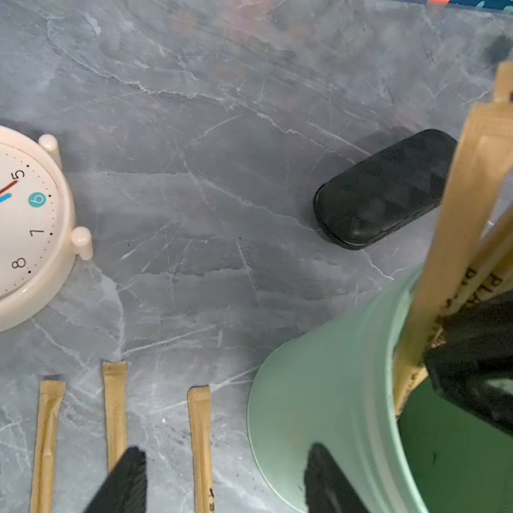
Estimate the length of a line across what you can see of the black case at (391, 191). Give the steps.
Physical span ≈ 5.8 cm
Endpoints: (372, 155), (409, 222)
Span in pixels = √((409 − 372)² + (222 − 155)²) = 77 px
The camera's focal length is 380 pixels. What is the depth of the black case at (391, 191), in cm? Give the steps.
Distance from the camera = focal length × physical span ÷ span in pixels = 380 × 5.8 ÷ 77 = 28.6 cm
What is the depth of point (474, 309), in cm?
9.8
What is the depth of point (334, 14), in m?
0.43
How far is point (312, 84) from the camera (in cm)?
38.1
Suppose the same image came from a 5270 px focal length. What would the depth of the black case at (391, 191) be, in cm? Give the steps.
Distance from the camera = focal length × physical span ÷ span in pixels = 5270 × 5.8 ÷ 77 = 397.0 cm
